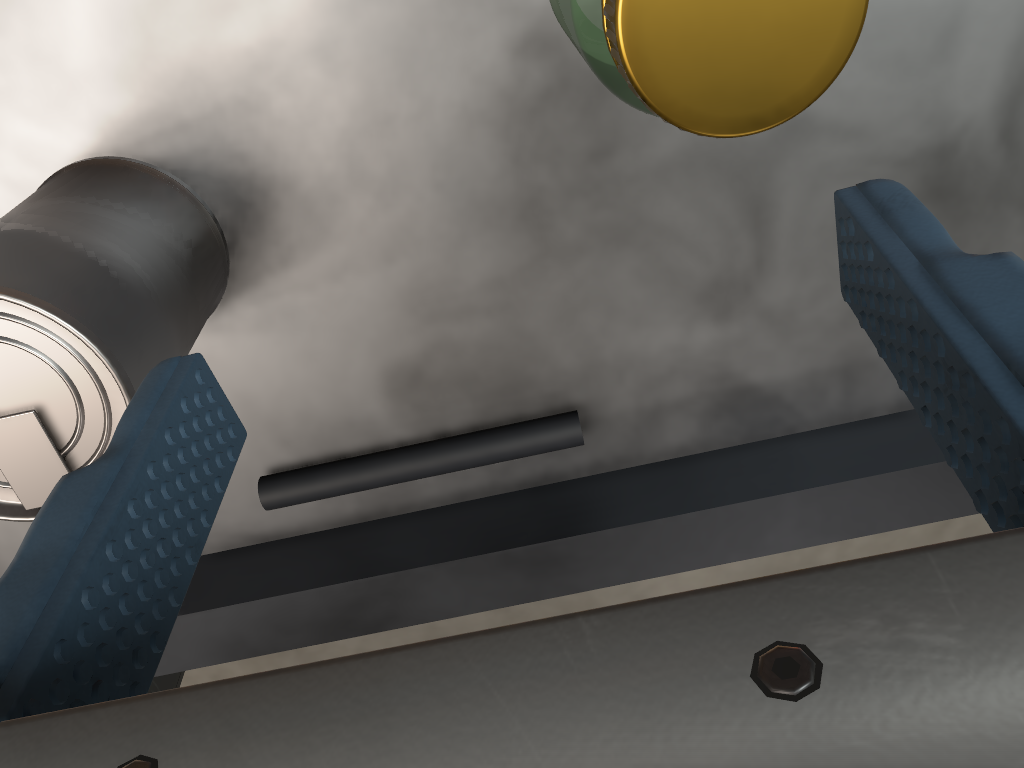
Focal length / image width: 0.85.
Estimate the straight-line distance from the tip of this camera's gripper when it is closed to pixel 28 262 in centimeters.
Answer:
10.6

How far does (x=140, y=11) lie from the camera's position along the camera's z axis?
227mm

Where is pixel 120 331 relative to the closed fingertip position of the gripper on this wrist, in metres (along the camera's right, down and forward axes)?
(-0.084, 0.000, 0.033)

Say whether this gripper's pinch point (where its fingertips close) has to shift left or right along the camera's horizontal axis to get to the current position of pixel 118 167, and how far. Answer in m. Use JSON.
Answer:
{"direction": "left", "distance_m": 0.108}

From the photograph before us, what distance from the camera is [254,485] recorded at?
0.999 ft

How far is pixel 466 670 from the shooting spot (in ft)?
0.222

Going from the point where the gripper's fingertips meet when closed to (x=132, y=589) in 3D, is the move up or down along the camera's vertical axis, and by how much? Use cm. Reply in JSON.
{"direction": "down", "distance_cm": 4.0}

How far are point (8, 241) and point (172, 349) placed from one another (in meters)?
0.041

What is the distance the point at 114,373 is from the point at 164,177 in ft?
0.289

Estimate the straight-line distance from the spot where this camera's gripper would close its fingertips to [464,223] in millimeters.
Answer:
114

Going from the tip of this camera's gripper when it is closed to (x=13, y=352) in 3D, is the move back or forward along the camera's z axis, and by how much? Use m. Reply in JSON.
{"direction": "forward", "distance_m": 0.025}

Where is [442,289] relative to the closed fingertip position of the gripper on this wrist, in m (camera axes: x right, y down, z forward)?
(-0.022, -0.018, 0.117)

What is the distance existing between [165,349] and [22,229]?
40 millimetres

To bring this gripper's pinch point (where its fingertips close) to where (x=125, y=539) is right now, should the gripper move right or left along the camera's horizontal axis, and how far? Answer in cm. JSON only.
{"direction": "left", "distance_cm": 5.5}

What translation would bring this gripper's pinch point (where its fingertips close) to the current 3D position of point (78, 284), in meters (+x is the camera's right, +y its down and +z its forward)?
(-0.092, -0.010, 0.031)

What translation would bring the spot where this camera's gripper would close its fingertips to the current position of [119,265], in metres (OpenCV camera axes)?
(-0.090, -0.016, 0.046)

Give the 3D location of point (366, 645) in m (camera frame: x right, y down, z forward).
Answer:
(-0.242, 0.435, 1.456)

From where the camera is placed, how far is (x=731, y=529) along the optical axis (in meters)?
0.288

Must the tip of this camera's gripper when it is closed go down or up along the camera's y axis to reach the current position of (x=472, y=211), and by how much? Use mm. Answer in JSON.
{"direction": "up", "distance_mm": 40}

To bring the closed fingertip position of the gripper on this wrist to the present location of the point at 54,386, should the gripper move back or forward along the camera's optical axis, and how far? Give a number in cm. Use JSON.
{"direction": "forward", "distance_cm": 3.0}
